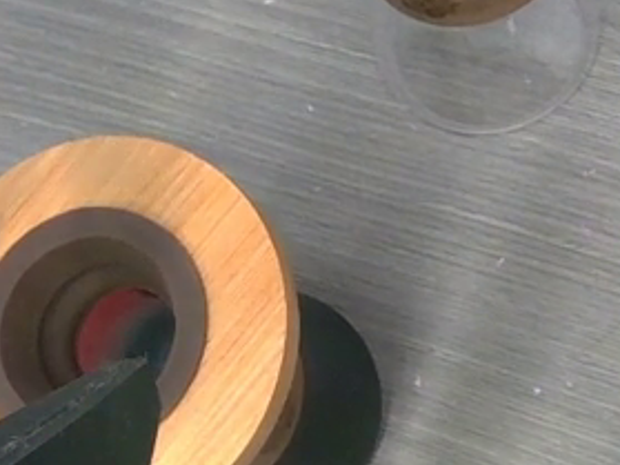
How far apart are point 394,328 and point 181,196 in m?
0.14

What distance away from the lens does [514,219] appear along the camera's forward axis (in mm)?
365

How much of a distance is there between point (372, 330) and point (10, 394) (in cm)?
15.9

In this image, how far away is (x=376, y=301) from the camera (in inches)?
14.63

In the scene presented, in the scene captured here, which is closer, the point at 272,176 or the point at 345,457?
the point at 345,457

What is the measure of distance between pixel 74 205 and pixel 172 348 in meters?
0.04

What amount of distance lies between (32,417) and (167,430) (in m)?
0.11

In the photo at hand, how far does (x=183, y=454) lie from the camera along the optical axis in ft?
0.74

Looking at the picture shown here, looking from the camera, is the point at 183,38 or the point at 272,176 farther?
the point at 183,38

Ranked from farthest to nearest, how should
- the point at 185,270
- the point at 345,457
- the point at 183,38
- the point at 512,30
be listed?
1. the point at 183,38
2. the point at 512,30
3. the point at 345,457
4. the point at 185,270

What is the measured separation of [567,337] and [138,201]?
17.6cm

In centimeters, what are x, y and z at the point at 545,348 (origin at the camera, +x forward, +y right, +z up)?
(34.8, 8.8, -4.3)

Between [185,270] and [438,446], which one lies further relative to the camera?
[438,446]

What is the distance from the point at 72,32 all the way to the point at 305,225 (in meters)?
0.14

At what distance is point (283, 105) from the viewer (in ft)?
1.33

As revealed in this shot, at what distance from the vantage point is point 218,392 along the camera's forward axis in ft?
0.75

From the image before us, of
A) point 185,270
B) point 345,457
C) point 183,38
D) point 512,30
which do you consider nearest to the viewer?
point 185,270

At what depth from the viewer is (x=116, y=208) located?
248 mm

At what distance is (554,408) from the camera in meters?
0.34

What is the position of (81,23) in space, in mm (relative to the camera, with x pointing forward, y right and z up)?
(444, -98, 91)

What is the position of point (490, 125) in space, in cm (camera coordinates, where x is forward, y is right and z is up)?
(37.3, 7.1, 4.2)

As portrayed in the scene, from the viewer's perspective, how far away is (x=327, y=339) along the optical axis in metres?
0.36

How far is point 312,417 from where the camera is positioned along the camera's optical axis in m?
0.34
